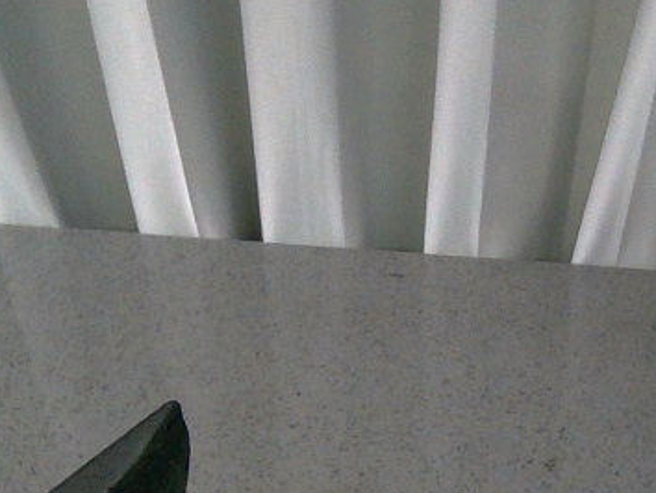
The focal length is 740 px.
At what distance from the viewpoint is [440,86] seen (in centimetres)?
58.2

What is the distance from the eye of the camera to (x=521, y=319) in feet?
1.895

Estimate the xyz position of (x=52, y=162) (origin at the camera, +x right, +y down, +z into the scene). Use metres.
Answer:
(-0.251, -0.077, 0.720)

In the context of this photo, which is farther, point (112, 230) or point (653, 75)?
point (112, 230)

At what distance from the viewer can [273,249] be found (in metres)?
0.695

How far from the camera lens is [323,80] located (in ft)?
1.949

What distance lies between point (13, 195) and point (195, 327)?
0.260 m

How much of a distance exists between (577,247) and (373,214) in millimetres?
187

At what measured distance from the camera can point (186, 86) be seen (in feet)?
2.057

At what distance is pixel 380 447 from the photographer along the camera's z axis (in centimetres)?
46.4

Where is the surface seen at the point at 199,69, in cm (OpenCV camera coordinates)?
(-10.4, -14.5, 62.9)

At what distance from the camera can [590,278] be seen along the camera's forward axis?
2.050 ft

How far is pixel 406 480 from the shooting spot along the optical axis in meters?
0.440

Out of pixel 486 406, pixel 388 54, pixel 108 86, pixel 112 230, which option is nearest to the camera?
pixel 486 406

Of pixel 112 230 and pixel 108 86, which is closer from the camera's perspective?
pixel 108 86

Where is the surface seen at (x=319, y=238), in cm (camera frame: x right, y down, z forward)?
(-0.6, -0.7, 68.6)

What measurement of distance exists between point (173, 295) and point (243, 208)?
12.5 cm

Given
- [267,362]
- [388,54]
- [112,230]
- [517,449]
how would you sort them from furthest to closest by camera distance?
[112,230] > [388,54] > [267,362] > [517,449]

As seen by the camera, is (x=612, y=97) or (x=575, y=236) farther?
(x=575, y=236)

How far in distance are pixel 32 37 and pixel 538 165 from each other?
44.1cm

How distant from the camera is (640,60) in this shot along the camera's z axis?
0.521m

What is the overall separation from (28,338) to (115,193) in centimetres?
19.1

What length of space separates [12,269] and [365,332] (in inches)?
12.97
